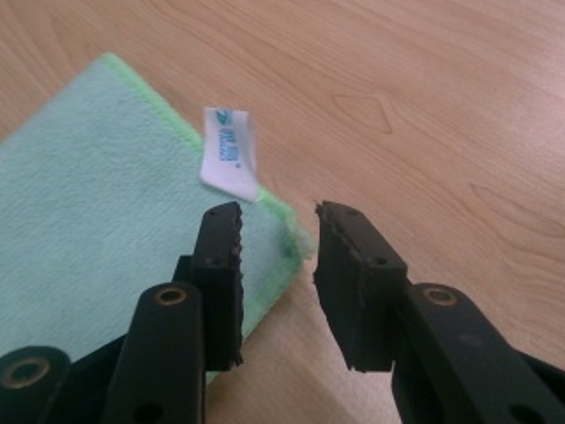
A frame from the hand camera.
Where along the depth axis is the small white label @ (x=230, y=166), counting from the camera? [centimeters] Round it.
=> The small white label @ (x=230, y=166) sits 15 centimeters from the camera.
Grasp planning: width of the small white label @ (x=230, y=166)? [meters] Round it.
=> The small white label @ (x=230, y=166) is approximately 0.02 meters in width.
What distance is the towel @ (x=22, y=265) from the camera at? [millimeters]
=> The distance from the camera to the towel @ (x=22, y=265) is 130 millimeters.
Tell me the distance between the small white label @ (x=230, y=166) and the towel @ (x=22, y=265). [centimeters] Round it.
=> The direct distance between the small white label @ (x=230, y=166) and the towel @ (x=22, y=265) works out to 8 centimeters.
